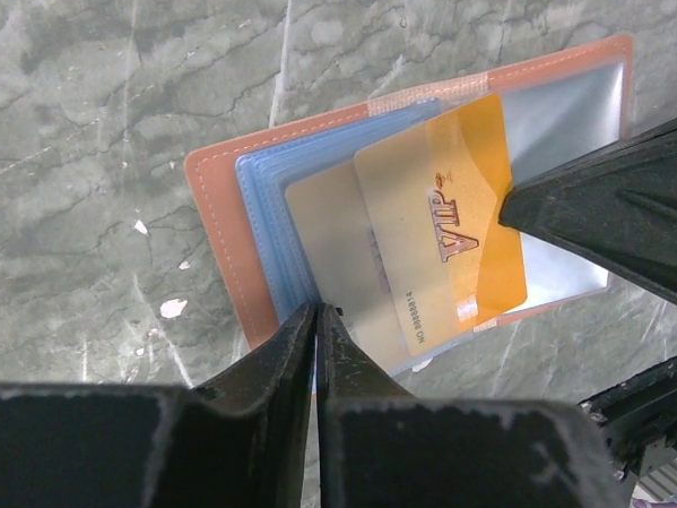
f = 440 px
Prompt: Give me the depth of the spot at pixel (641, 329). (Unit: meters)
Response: Roughly 0.245 m from the viewpoint.

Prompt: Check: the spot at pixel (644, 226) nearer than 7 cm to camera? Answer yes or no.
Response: no

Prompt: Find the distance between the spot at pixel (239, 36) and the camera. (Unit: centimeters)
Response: That's 12.4 cm.

